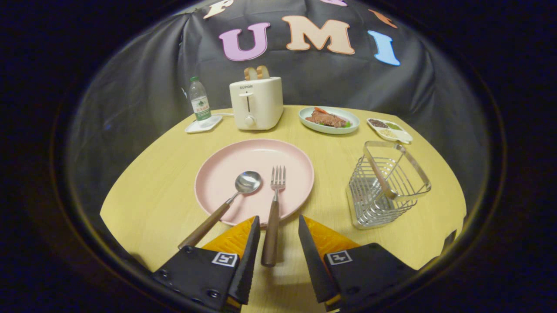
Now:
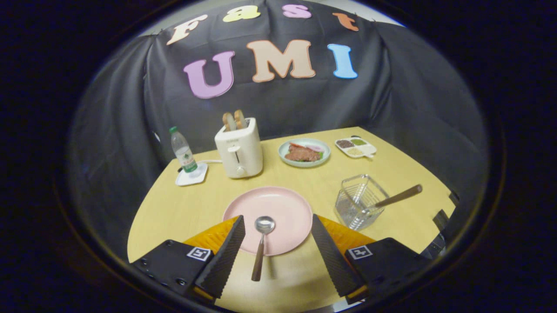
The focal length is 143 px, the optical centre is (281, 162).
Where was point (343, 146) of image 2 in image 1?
[376, 125]
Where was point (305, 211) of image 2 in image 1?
[305, 175]
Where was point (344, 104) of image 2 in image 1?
[383, 88]
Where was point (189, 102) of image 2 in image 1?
[221, 64]
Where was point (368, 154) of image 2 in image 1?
[403, 139]
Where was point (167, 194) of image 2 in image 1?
[171, 142]
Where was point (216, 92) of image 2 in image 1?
[248, 56]
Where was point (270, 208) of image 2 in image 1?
[265, 164]
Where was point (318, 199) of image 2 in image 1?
[330, 170]
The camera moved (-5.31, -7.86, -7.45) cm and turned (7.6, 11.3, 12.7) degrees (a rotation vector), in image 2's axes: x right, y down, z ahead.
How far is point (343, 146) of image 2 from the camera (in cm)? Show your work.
Match in image 1: (376, 125)
Lens distortion: too large to triangulate
Depth ≈ 56.7 cm
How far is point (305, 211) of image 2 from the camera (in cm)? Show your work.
Match in image 1: (305, 175)
Lens distortion: too large to triangulate
Depth ≈ 31.2 cm
